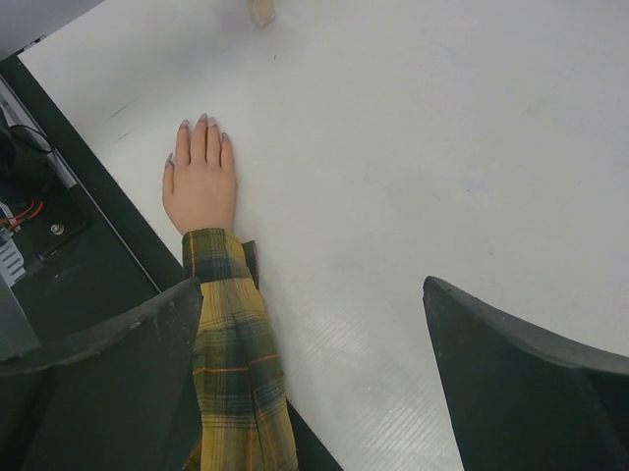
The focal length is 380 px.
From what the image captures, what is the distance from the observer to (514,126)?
1.508 feet

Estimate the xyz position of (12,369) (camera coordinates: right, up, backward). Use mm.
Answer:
(-50, -22, -63)

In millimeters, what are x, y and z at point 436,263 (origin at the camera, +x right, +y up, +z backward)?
(129, -25, -409)

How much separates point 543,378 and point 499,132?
0.455 metres

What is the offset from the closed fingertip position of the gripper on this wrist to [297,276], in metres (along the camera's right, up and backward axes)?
(-0.019, -0.022, -0.268)

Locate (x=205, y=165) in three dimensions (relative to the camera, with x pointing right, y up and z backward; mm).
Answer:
(-128, 88, -448)

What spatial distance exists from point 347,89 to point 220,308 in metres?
0.325

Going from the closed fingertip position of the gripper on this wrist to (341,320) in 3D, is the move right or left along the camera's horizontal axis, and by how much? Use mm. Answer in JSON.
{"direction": "right", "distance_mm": 28}

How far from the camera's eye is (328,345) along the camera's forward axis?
389 mm

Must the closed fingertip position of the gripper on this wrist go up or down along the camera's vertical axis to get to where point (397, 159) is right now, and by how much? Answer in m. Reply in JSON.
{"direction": "up", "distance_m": 0.114}

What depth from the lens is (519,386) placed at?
7.9cm

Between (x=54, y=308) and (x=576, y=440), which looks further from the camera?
(x=54, y=308)

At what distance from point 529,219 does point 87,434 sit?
445mm

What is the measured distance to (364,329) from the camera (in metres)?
0.391

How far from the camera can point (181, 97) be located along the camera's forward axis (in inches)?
20.51

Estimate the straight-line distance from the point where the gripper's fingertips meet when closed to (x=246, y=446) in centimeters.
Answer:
22.7

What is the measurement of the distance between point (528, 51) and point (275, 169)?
1.198 feet

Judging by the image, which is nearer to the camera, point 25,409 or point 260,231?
point 25,409

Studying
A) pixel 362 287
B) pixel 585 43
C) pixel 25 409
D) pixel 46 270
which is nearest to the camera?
pixel 25 409

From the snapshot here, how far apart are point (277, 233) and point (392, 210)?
0.437 feet

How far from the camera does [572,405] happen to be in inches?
2.45

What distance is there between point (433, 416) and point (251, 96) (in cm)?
43.6

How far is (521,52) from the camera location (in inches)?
19.57

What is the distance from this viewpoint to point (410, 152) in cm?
45.9

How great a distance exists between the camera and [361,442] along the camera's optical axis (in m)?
0.356

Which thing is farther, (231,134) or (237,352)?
(231,134)

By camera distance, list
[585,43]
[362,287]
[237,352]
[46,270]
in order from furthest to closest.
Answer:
[585,43], [46,270], [362,287], [237,352]
